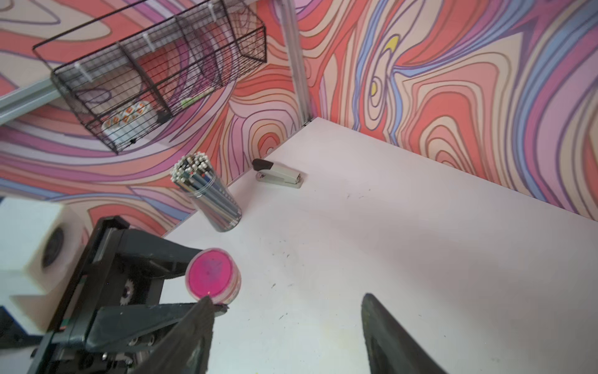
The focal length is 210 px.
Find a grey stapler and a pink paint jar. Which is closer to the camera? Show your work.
Grey stapler: pixel (272, 173), depth: about 58.7 cm
Pink paint jar: pixel (212, 275), depth: about 14.0 cm
Comparison: 14.0 < 58.7
Closer: pink paint jar
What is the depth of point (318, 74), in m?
0.69
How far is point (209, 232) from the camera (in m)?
0.56
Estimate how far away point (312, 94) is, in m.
0.76
